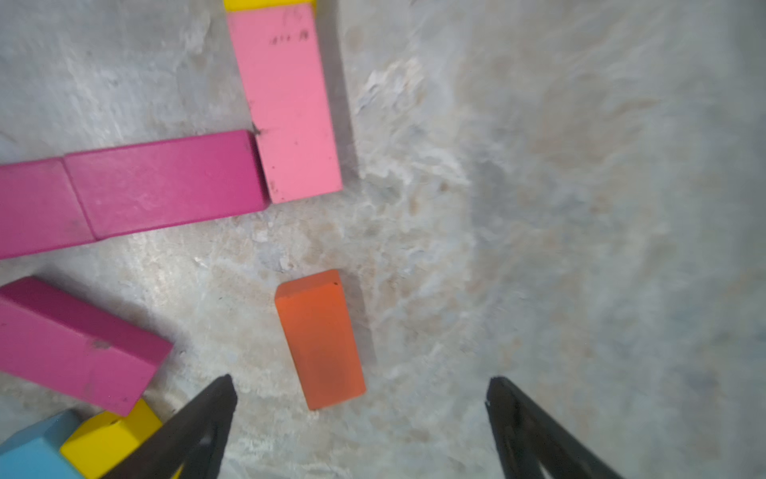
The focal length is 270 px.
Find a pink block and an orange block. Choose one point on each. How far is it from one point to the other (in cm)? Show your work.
Pink block: at (286, 104), depth ≈ 9.5 cm
Orange block: at (320, 340), depth ≈ 12.2 cm
Offset across the image ≈ 8.8 cm
Depth offset = 12.2 - 9.5 = 2.7 cm
Distance = sqrt(offset across the image^2 + depth offset^2) = sqrt(8.8^2 + 2.7^2) = 9.2 cm
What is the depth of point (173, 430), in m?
0.069
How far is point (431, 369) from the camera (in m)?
0.157
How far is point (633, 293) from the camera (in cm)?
17.1
